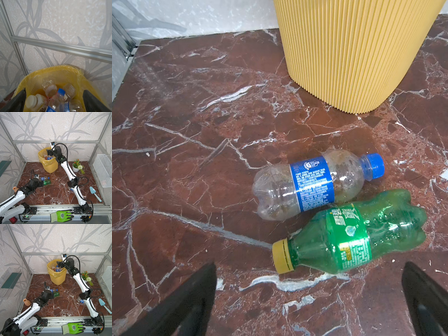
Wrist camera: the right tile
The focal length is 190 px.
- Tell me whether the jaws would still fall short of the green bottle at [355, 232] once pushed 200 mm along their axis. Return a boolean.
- false
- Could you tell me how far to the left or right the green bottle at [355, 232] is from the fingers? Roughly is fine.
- right by 46 mm
